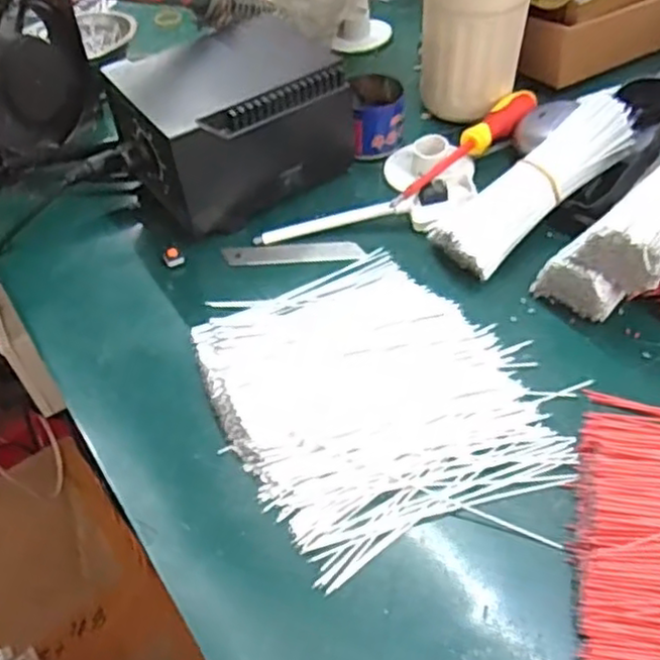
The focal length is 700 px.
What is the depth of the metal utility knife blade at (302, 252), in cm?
48.0
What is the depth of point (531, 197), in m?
0.441
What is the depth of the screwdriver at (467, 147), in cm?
51.1
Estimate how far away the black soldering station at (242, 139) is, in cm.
50.3
